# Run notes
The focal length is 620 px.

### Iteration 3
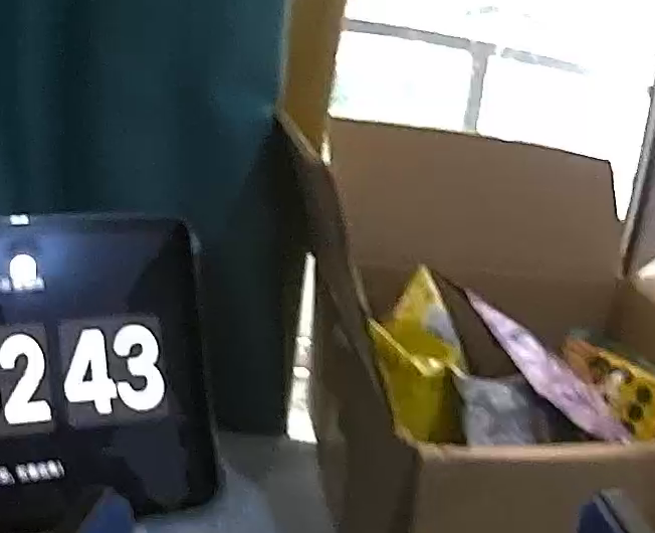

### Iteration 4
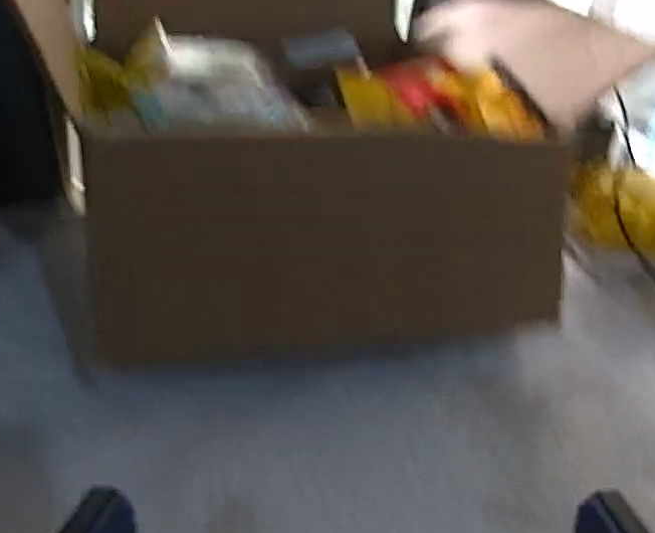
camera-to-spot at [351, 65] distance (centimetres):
43.8
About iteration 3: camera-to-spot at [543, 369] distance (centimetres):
33.4
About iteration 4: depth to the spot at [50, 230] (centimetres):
42.0
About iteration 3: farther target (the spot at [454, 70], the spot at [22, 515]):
spot at [454, 70]
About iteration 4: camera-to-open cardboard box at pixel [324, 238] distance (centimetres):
29.0
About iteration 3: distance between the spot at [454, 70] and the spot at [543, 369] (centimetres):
168.8
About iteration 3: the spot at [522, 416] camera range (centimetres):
30.5
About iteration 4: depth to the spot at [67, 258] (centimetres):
39.4
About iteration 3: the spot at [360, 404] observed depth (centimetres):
30.2
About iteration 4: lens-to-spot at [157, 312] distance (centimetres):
26.9
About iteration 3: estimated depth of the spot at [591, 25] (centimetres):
184.2
